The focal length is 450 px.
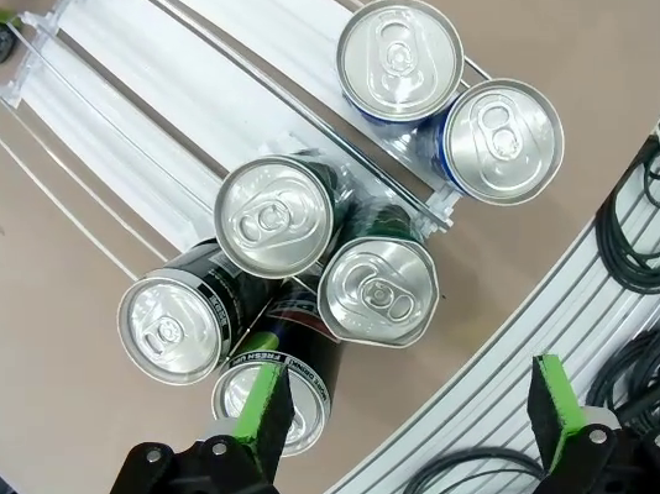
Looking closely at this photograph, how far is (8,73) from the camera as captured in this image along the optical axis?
1.083 ft

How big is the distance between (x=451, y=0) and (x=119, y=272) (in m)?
0.343

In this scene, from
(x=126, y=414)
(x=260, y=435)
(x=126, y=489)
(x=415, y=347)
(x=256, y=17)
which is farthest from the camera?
(x=126, y=414)

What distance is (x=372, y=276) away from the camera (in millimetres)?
183

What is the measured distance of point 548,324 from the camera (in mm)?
468

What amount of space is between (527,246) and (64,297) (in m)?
0.403

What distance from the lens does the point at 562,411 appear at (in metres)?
0.100

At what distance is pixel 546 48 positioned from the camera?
0.926ft

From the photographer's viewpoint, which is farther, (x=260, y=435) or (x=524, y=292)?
(x=524, y=292)

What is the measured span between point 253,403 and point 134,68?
296 millimetres

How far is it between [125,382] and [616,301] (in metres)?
0.540

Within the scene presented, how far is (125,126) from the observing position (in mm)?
321

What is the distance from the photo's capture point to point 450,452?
1.697ft

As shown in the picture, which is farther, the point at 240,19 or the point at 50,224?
the point at 50,224

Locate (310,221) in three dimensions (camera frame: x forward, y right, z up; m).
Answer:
(0.182, -0.008, 0.010)

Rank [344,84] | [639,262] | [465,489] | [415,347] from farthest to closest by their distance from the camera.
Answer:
[465,489]
[639,262]
[415,347]
[344,84]

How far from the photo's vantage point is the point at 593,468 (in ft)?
0.248

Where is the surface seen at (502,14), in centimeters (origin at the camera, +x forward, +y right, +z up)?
(28.1, 12.6, 17.1)

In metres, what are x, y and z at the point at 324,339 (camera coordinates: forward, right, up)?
(0.235, -0.003, -0.049)

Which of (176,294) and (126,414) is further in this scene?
(126,414)

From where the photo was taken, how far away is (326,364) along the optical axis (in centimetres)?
22.1

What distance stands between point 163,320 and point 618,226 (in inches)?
18.40

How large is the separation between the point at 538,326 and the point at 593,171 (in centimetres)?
23.3
